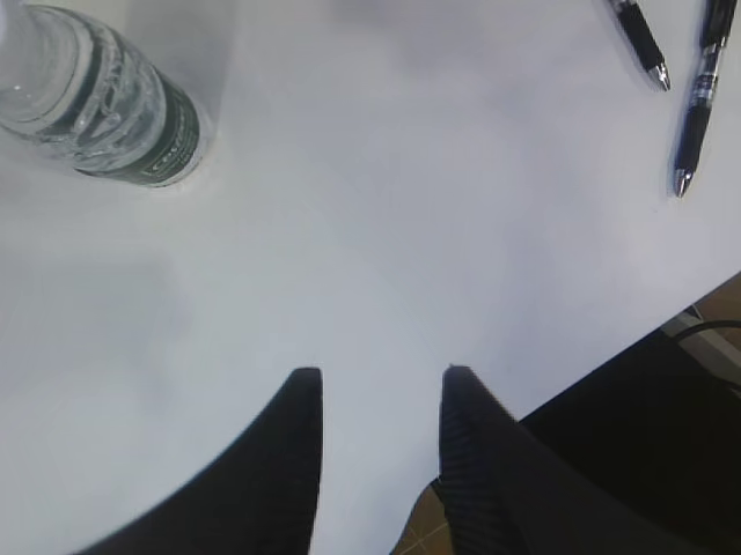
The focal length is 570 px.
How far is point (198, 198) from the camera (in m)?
0.34
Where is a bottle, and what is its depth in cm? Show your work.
Position in the image: (83, 97)
Edge pixels: (61, 160), (121, 36)
Span in the image = √((121 - 61)² + (160 - 36)²) = 138 px
Physical span ≈ 5.6 cm
Depth = focal length · physical span / span in the image = 570 · 5.6 / 138 = 23.1 cm
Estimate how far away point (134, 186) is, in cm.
34.4
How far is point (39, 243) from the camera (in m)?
0.34
